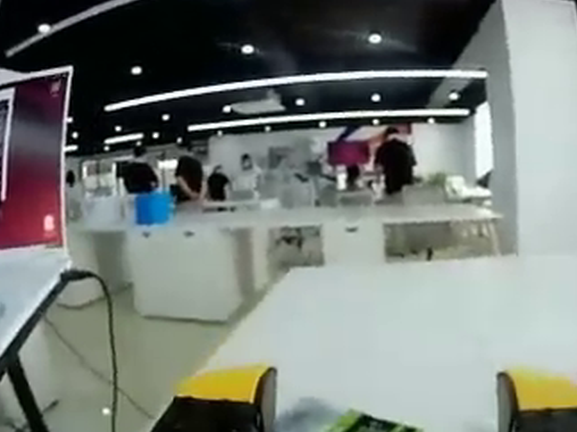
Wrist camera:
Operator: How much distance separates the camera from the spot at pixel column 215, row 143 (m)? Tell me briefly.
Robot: That's 5.55 m.
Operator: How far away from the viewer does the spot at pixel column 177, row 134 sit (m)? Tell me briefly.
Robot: It's roughly 5.62 m from the lens.
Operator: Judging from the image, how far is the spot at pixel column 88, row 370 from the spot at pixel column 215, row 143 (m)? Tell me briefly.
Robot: I get 4.08 m.
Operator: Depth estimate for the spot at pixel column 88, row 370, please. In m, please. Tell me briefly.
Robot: That's 1.99 m.
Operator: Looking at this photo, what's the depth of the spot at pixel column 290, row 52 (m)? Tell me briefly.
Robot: Its depth is about 4.28 m.
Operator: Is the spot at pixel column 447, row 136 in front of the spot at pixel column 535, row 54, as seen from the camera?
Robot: no
